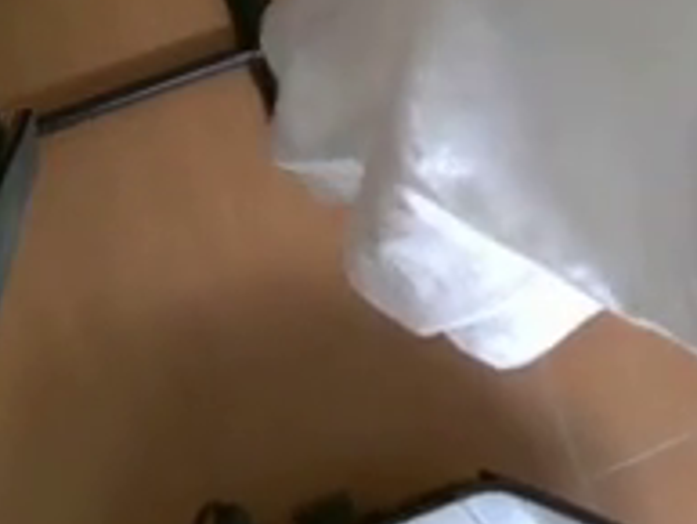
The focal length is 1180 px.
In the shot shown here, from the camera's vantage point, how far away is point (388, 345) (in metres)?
1.152

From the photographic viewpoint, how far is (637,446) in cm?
117.6

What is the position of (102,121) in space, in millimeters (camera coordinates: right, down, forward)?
(-239, -138, 1146)

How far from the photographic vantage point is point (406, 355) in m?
1.154

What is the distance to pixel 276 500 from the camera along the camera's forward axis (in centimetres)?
112.9

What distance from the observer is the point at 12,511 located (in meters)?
1.102

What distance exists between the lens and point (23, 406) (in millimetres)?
1112

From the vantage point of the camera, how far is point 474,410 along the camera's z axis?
45.68 inches

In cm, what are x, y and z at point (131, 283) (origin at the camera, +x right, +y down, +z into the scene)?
(-20.7, 1.9, 113.4)

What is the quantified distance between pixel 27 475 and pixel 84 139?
320 millimetres

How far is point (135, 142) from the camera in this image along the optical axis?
1.147m

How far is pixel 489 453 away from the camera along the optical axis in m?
1.157

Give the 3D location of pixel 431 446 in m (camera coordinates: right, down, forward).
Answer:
(0.080, 0.176, 1.152)
